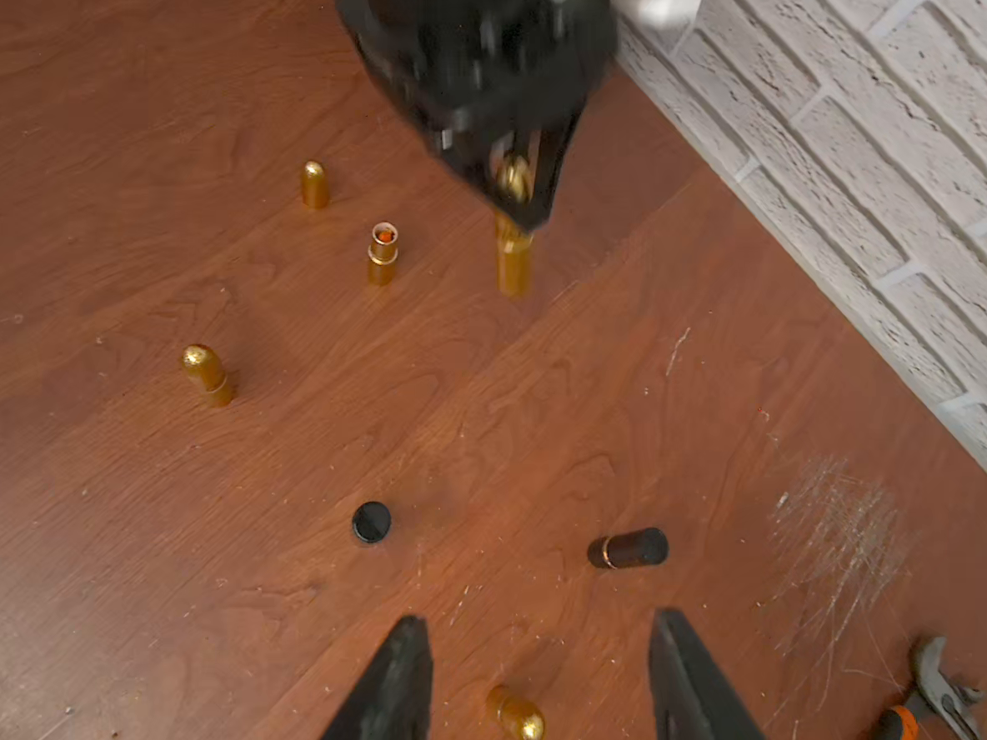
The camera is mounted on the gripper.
[request] In the left-right direction, how far is the opened tube located at (384, 252) from the fingers? Use m. Leave out the unit. Use signs: + is right.
[reply] -0.12
[request] Would the gripper still be short of the matt black tube located at (627, 547) after advancing 0.13 meters in the direction it points? (yes/no)
[reply] yes
[request] quick check: the matt black tube located at (627, 547) left or right of the tool tip
[reply] right
[request] In the direction the gripper is pointing, how far off is the opened tube located at (384, 252)? Use m. Leave out the unit.
[reply] 0.31
